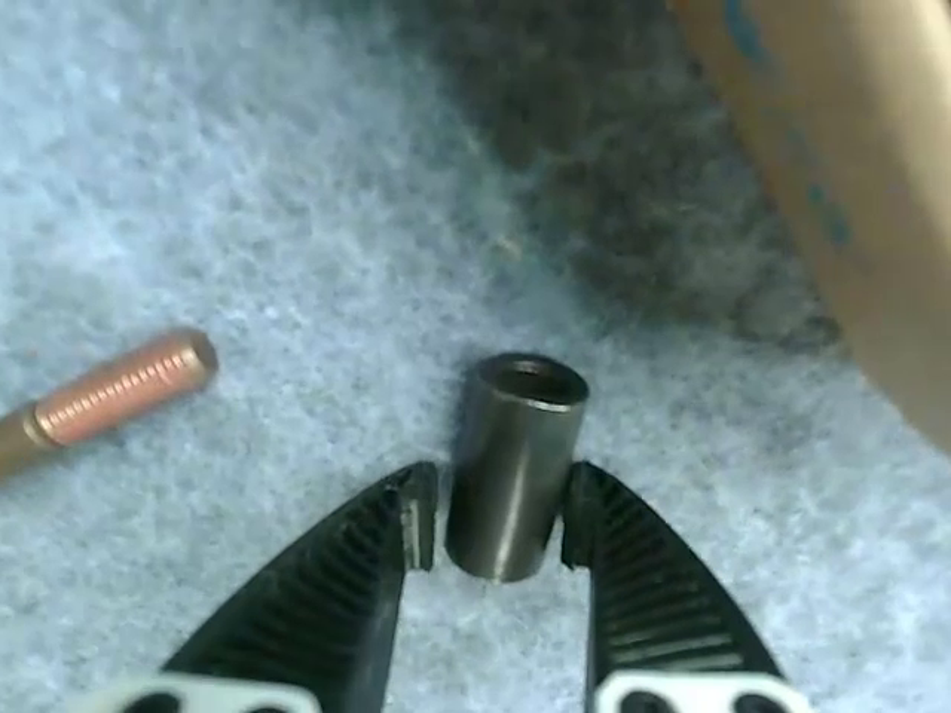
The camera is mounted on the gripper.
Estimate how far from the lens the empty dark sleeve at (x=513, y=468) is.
10.3 centimeters
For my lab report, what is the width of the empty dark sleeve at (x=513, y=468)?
1.9 centimeters
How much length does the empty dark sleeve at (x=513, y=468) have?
3.8 centimeters
